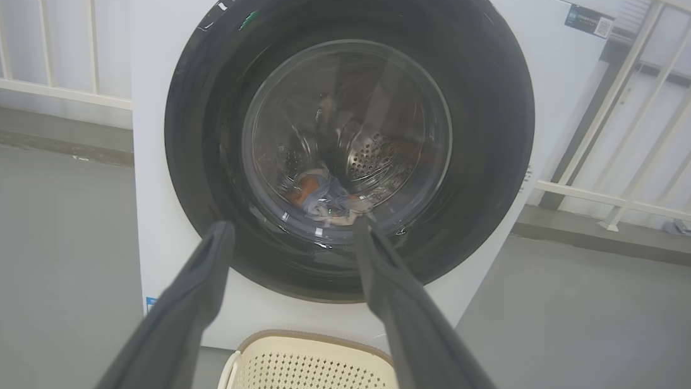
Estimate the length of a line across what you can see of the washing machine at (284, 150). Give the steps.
Physical span ~ 57.5 cm
Edge pixels: (134, 150), (551, 150)
Span in pixels = 551 - 134 = 417 px
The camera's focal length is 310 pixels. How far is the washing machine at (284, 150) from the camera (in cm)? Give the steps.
Distance = focal length * physical span / span in pixels = 310 * 57.5 / 417 = 42.7 cm
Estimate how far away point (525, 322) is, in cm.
86.1
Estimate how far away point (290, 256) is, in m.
0.472
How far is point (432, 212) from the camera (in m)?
0.453
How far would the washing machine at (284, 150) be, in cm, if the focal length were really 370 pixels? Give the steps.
Distance = focal length * physical span / span in pixels = 370 * 57.5 / 417 = 51.0 cm
